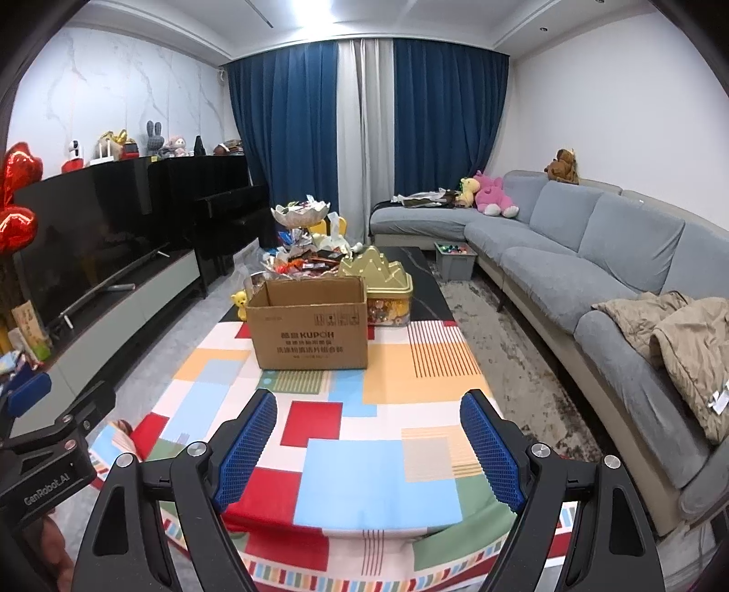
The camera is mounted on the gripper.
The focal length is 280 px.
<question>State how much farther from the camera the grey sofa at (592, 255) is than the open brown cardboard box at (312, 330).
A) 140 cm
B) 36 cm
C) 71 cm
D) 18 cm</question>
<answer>C</answer>
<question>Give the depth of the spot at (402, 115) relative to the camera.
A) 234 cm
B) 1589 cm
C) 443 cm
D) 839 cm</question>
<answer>A</answer>
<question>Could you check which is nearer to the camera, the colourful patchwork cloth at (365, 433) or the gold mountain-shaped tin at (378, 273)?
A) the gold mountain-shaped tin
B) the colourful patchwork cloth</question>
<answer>B</answer>
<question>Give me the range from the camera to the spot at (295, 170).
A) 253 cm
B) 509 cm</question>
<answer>A</answer>
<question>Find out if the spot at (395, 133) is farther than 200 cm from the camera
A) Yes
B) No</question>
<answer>A</answer>
